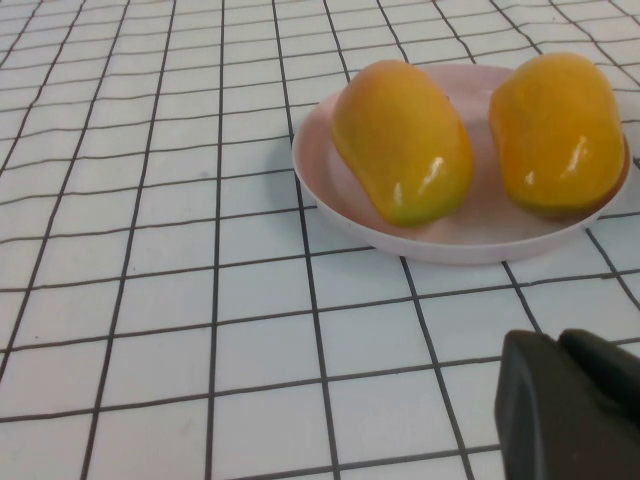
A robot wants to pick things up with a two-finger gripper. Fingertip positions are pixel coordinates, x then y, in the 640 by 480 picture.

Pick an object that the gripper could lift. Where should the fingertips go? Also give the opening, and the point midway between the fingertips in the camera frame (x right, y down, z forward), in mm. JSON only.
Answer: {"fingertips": [[320, 161], [471, 138]], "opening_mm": 85, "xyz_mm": [44, -54, 334]}

